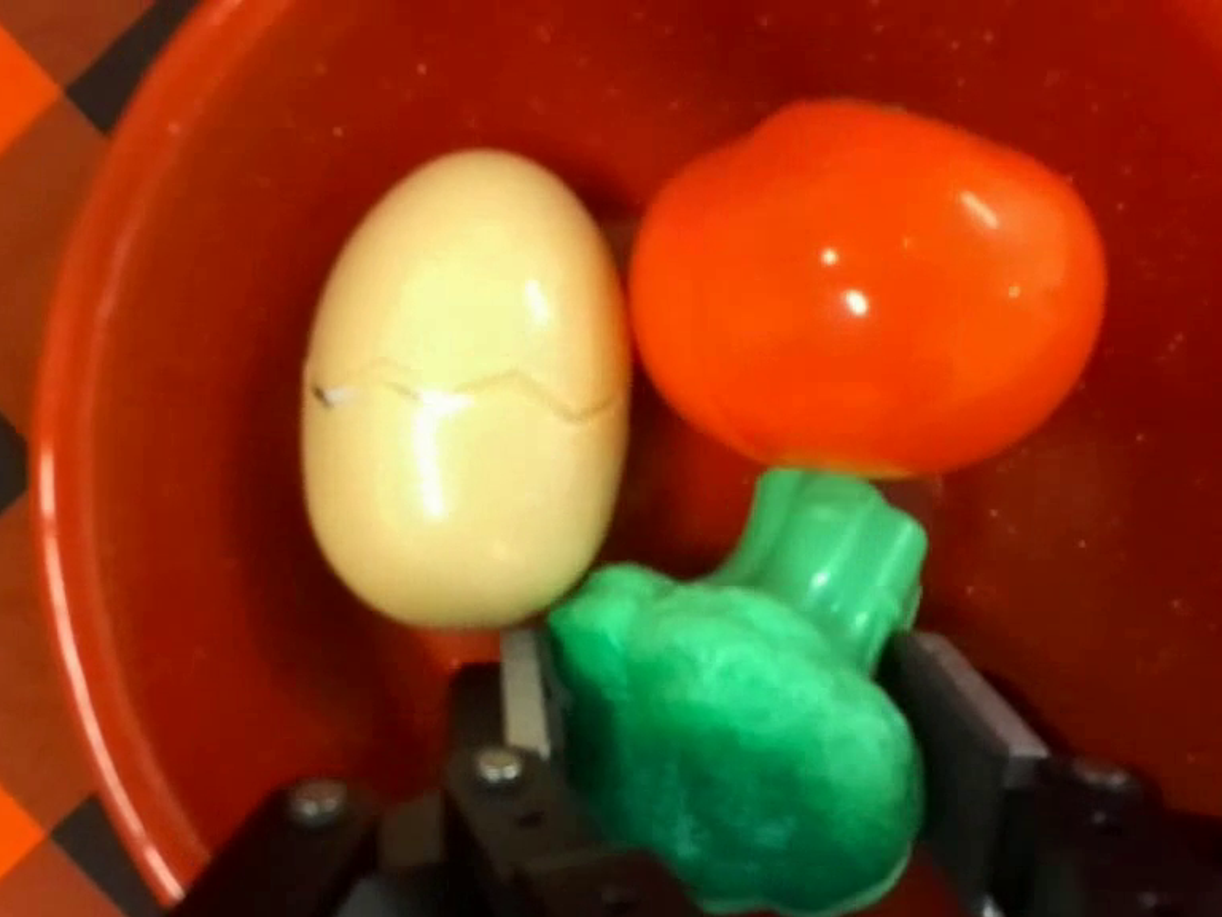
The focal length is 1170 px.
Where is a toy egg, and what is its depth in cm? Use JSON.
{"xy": [470, 397], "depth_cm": 14.5}
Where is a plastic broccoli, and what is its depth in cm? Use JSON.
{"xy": [739, 749], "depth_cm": 14.4}
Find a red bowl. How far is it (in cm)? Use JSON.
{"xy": [75, 478], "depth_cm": 14.6}
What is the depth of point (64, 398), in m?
0.145
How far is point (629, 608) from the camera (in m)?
0.155
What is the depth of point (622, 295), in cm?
16.1
